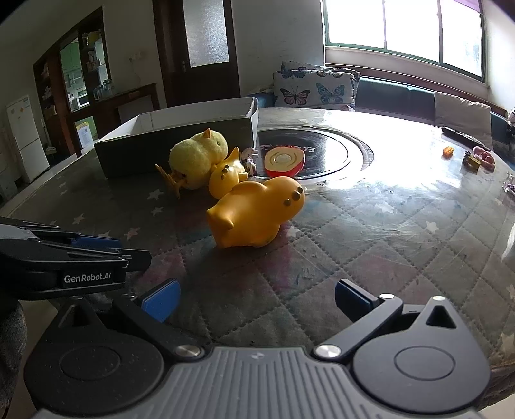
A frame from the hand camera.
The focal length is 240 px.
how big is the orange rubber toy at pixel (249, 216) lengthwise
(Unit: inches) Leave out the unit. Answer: 3.2
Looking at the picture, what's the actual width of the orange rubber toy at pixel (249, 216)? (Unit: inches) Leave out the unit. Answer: 2.2
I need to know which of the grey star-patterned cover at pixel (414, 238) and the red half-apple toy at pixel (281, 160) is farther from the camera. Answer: red half-apple toy
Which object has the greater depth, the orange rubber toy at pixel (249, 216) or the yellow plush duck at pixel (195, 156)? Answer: yellow plush duck
